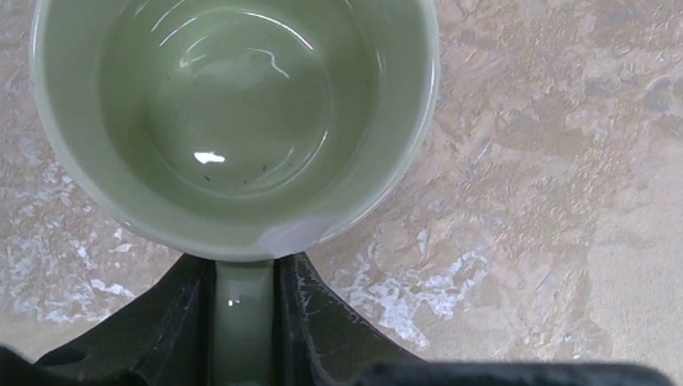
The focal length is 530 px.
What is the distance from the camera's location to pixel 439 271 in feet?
0.716

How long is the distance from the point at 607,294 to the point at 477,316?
5.6cm

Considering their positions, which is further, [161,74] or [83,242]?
[83,242]

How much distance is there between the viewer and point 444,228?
218 mm

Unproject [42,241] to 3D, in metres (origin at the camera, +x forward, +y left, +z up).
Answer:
(0.188, 0.112, -0.018)

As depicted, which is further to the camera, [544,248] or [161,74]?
[544,248]

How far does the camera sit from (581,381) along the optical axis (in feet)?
0.113

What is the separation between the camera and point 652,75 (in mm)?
236

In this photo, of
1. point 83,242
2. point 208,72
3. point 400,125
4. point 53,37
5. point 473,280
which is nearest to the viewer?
point 53,37

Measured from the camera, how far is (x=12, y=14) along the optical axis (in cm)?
18.4

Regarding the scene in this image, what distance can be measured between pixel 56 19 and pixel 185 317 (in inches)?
2.71

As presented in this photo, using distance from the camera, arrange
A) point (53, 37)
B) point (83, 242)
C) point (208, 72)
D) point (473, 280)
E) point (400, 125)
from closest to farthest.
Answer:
point (53, 37)
point (400, 125)
point (208, 72)
point (83, 242)
point (473, 280)

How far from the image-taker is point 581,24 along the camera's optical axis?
0.229 meters

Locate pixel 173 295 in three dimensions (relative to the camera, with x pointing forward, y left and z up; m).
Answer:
(0.098, 0.032, -0.019)

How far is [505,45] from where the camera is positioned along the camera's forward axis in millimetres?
223

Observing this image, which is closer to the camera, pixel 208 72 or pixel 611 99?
pixel 208 72

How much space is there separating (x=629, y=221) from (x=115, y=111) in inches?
8.13

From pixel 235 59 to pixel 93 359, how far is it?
9.9cm

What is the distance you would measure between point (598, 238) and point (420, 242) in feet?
0.246

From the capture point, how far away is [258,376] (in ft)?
0.374

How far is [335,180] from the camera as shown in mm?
134

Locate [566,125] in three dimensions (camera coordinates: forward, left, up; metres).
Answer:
(0.228, -0.091, 0.028)

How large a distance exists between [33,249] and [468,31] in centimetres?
19.1
